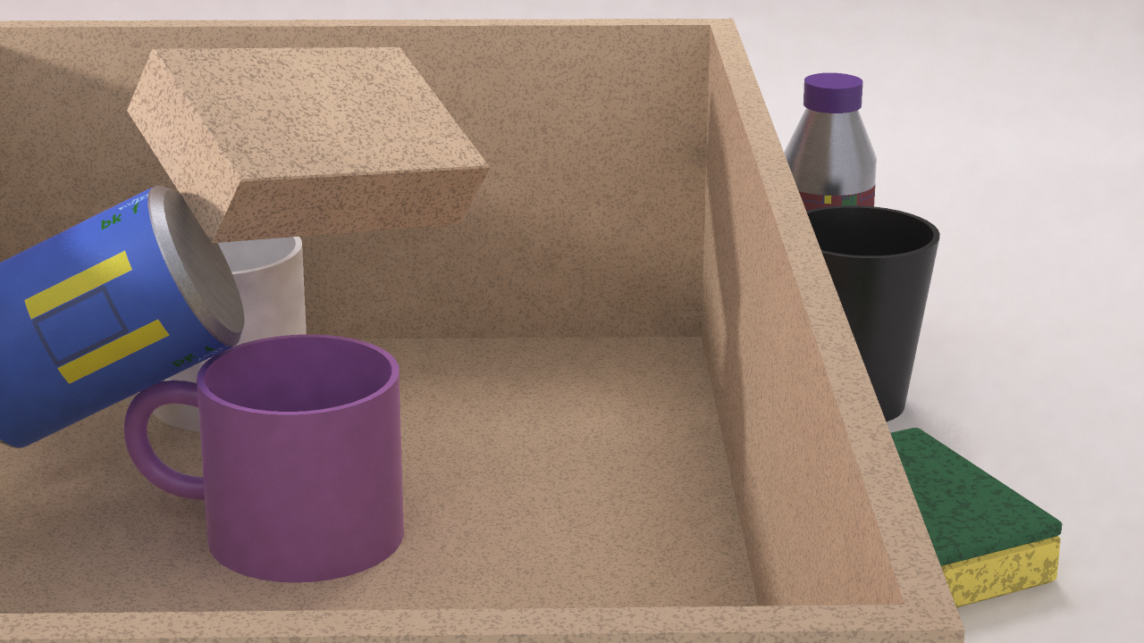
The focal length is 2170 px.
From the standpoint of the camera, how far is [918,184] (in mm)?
1379

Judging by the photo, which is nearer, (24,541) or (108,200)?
(24,541)

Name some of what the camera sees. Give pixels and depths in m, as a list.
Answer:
- mug (290, 463): 0.872 m

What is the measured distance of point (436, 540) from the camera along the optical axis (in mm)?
926

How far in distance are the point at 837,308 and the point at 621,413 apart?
0.332 meters

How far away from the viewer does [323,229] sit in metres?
0.938

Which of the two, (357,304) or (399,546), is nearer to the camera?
(399,546)

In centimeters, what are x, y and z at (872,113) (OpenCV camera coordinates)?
(21.1, -14.6, 152.2)

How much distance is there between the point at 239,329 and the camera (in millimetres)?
906

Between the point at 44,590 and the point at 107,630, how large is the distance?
0.372 meters

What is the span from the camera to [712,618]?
1.757 feet

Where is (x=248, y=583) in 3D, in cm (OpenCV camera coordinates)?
(-13.3, 10.8, 89.1)

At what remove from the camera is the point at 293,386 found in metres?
0.946

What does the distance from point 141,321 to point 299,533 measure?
0.351 ft

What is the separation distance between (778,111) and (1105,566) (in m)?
0.668

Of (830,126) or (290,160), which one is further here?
(830,126)

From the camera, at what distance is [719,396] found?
3.411 feet

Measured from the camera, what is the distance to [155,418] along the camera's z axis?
3.413 feet
